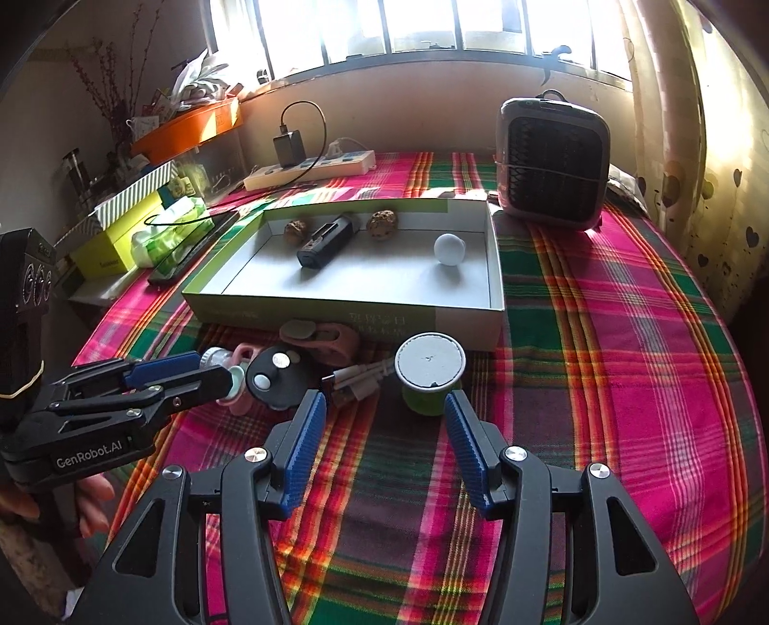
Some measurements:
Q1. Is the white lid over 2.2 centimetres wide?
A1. yes

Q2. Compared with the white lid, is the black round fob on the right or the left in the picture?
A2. left

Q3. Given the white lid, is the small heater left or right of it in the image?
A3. right

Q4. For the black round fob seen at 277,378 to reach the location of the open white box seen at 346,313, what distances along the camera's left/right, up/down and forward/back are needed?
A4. right by 3.9 centimetres, up by 3.7 centimetres and forward by 1.3 centimetres

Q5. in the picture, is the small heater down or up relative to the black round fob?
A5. up

